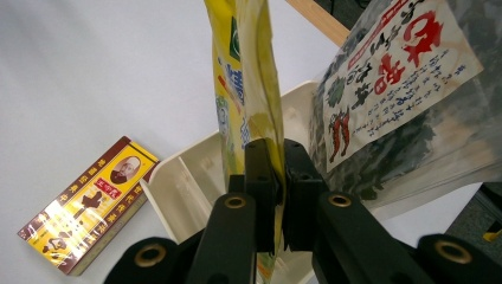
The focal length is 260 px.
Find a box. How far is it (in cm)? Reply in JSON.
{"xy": [70, 231], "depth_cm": 22.2}
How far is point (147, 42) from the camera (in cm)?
36.4
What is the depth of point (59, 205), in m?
0.230
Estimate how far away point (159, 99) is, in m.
0.323
